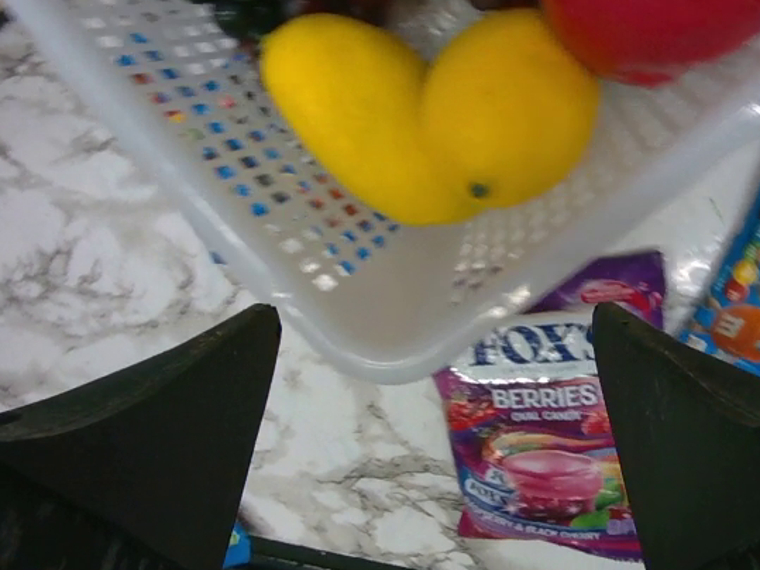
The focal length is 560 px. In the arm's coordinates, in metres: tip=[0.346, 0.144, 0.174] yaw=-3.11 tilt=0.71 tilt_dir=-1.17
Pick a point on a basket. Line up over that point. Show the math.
Basket: at (387, 298)
Where the gripper would land: (493, 257)
Error right in the picture ≈ -0.047 m
Error up in the picture ≈ -0.022 m
Picture right, in the arm's axes = (cos(yaw), sin(yaw)) = (cos(-3.11), sin(-3.11)) = (-1.000, -0.032)
Picture up, in the arm's axes = (-sin(yaw), cos(yaw)) = (0.032, -1.000)
Move = error right · picture right + error up · picture up = -0.047 · (-1.000, -0.032) + (-0.022) · (0.032, -1.000) = (0.046, 0.024) m
Goal = tip + move = (0.346, 0.144) + (0.046, 0.024) = (0.392, 0.168) m
Distance to move = √(0.046² + 0.024²) = 0.052 m
Already lined up (within 0.02 m)? 0.052 ≥ 0.02, so no
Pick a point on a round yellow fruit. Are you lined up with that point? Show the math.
Round yellow fruit: at (509, 106)
Where the gripper would land: (493, 257)
Error right in the picture ≈ 0.009 m
Error up in the picture ≈ 0.056 m
Picture right, in the arm's axes = (cos(yaw), sin(yaw)) = (cos(-3.11), sin(-3.11)) = (-1.000, -0.032)
Picture up, in the arm's axes = (-sin(yaw), cos(yaw)) = (0.032, -1.000)
Move = error right · picture right + error up · picture up = 0.009 · (-1.000, -0.032) + 0.056 · (0.032, -1.000) = (-0.007, -0.056) m
Goal = tip + move = (0.346, 0.144) + (-0.007, -0.056) = (0.339, 0.088) m
Distance to move = √((-0.007)² + (-0.056)²) = 0.056 m
Lined up (within 0.02 m)? 0.056 ≥ 0.02, so no
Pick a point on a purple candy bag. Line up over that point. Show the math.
Purple candy bag: at (537, 466)
Where the gripper would land: (493, 257)
Error right in the picture ≈ 0.010 m
Error up in the picture ≈ -0.129 m
Picture right, in the arm's axes = (cos(yaw), sin(yaw)) = (cos(-3.11), sin(-3.11)) = (-1.000, -0.032)
Picture up, in the arm's axes = (-sin(yaw), cos(yaw)) = (0.032, -1.000)
Move = error right · picture right + error up · picture up = 0.010 · (-1.000, -0.032) + (-0.129) · (0.032, -1.000) = (-0.014, 0.129) m
Goal = tip + move = (0.346, 0.144) + (-0.014, 0.129) = (0.332, 0.273) m
Distance to move = √((-0.014)² + 0.129²) = 0.130 m
Already lined up (within 0.02 m)? 0.130 ≥ 0.02, so no
